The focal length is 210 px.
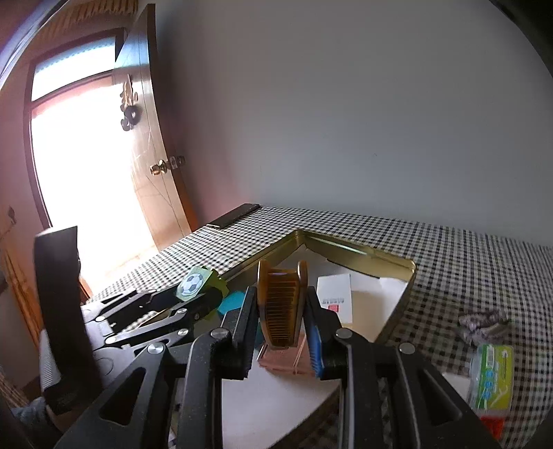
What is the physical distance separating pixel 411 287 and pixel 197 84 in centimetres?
88.7

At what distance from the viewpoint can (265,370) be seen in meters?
0.179

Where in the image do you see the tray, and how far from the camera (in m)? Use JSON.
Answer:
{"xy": [408, 290], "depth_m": 0.186}

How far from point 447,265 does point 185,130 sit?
99.2 centimetres

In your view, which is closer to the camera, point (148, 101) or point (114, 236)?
point (148, 101)

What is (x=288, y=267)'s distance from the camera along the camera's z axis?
0.317m

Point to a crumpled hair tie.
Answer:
(484, 323)

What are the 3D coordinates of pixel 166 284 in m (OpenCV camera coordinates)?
(-0.212, 0.089, 0.355)

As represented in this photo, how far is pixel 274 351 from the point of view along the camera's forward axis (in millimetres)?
179

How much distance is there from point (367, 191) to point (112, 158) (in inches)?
64.82

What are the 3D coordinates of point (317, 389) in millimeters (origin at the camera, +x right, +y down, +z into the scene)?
(34, 135, 151)

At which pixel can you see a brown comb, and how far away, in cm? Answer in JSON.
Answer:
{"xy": [282, 307], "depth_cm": 10.7}

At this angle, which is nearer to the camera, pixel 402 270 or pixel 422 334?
pixel 422 334

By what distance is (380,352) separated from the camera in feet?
0.216

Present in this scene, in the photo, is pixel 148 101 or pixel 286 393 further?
pixel 148 101

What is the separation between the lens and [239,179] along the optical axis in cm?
70.8

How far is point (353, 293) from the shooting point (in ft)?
0.821

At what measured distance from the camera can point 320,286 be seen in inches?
9.37

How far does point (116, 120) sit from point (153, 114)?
0.655 meters

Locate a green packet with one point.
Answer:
[491,376]

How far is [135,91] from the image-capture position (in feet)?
2.223
